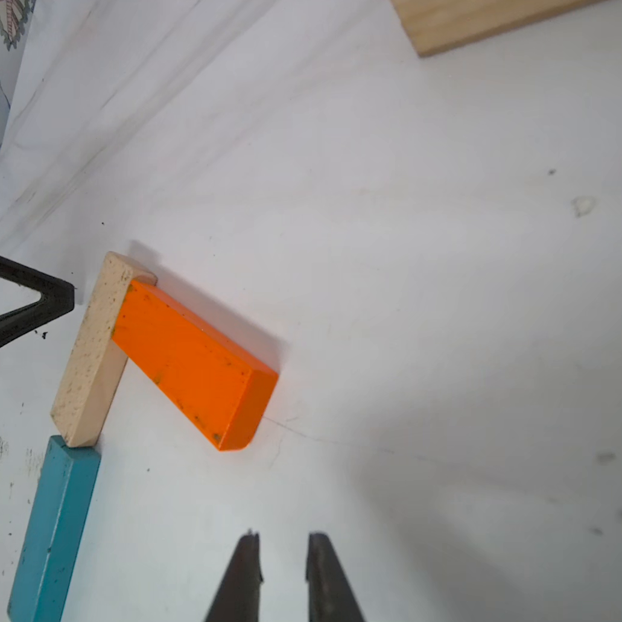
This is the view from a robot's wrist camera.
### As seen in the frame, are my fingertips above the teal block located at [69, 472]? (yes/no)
No

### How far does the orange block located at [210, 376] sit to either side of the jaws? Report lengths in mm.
25 millimetres to the left

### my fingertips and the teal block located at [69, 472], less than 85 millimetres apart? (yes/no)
No

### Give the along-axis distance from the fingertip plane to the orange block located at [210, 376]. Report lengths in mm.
Roughly 56 millimetres

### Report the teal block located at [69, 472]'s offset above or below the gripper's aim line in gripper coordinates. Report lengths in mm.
52 millimetres down

